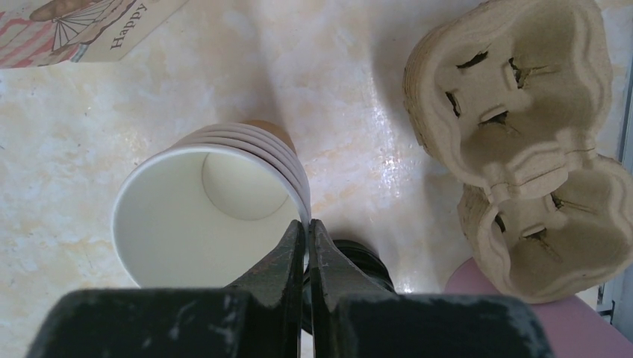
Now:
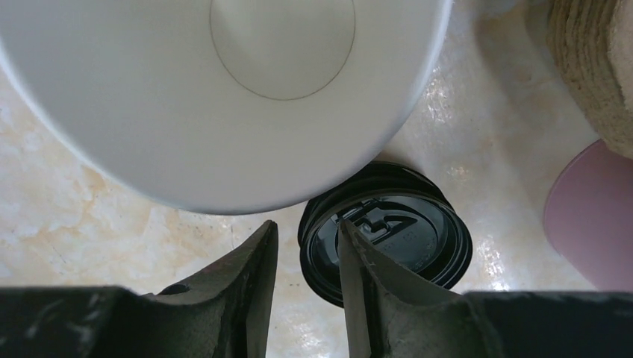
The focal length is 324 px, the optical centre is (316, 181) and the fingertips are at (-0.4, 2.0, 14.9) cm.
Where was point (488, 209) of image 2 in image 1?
[413, 281]
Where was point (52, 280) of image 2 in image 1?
[73, 279]
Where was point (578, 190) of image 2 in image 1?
[464, 281]
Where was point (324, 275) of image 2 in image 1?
[303, 312]
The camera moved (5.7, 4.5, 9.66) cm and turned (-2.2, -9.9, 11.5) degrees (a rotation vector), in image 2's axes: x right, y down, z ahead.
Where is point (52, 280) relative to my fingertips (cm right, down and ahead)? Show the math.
In image 1: (73, 279)
Lens distortion: small
Corrected for the turn = (73, 279) rotated by (2.2, 9.9, -11.5) degrees = (173, 293)
Parallax in x = 173 - 52 = 121 px
Pixels from centre = 173 - 316 = -143 px
Depth = (focal length * move right - pixels from centre * move ahead) / parallax = (324 * 5.7 - (-143) * 9.66) / 121 = (1846.8 - (-1381.38)) / 121 = 3228.18 / 121 = 26.7 cm
Right of the camera: about -22.1 cm
Down from the camera: about 8.3 cm
From the fingertips = (right, down, depth) - fingertips = (-22.1, 8.3, 26.7) - (-0.4, 2.0, 14.9) = (-21.7, 6.3, 11.8) cm
Would the fingertips close on that exact spot? no
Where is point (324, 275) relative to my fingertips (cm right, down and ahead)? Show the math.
In image 1: (303, 312)
Lens distortion: small
Corrected for the turn = (303, 312) rotated by (2.2, 9.9, -11.5) degrees = (384, 294)
Parallax in x = 384 - 324 = 60 px
Pixels from centre = 384 - 316 = 68 px
Depth = (focal length * move right - pixels from centre * move ahead) / parallax = (324 * 5.7 - 68 * 9.66) / 60 = (1846.8 - 656.88) / 60 = 1189.92 / 60 = 19.8 cm
Right of the camera = (x - centre x) * depth / focal length = (324 - 316) * 19.8 / 324 = 0.5 cm
Down from the camera = (y - centre y) * depth / focal length = (275 - 181) * 19.8 / 324 = 5.7 cm
From the fingertips = (right, down, depth) - fingertips = (0.5, 5.7, 19.8) - (-0.4, 2.0, 14.9) = (0.9, 3.7, 4.9) cm
Would the fingertips close on that exact spot? no
